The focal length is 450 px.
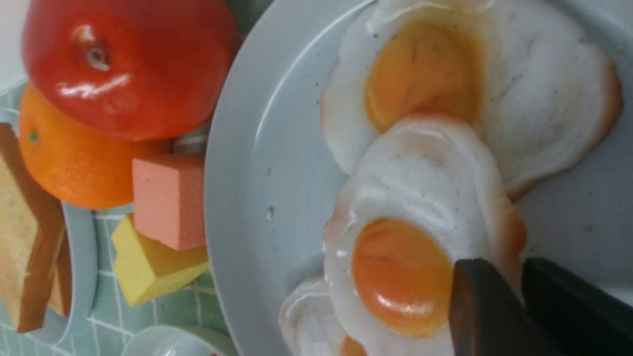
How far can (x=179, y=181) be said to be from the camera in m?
0.186

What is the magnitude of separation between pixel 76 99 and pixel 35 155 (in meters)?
0.072

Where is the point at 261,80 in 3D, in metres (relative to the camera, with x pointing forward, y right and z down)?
(0.173, -0.025, -0.041)

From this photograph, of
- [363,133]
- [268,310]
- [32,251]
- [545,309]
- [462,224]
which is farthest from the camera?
[32,251]

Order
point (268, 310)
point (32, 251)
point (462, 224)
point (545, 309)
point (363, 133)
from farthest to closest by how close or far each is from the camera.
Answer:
point (32, 251), point (268, 310), point (363, 133), point (462, 224), point (545, 309)

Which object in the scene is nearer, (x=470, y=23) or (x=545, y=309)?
(x=545, y=309)

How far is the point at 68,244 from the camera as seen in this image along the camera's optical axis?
1.062 ft

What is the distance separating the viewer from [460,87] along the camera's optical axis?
0.126 metres

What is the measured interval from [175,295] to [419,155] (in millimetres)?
189

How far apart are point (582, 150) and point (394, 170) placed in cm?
4.8

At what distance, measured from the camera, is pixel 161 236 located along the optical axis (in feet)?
0.650

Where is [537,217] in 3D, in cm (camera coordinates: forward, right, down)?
(12.8, 6.0, 0.9)

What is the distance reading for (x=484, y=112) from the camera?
0.127 meters

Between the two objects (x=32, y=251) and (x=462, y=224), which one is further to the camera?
(x=32, y=251)

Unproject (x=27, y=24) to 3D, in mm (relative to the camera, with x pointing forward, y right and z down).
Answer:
(148, -98, -53)

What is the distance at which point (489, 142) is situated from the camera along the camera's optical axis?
5.06 inches

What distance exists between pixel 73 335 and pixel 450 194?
0.366 metres

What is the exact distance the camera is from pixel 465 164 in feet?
0.376

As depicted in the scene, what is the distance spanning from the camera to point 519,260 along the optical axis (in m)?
0.112

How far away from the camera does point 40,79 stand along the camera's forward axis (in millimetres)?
155

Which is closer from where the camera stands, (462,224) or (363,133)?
(462,224)

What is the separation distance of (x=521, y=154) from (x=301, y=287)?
0.327ft

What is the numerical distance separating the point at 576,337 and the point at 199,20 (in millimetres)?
147
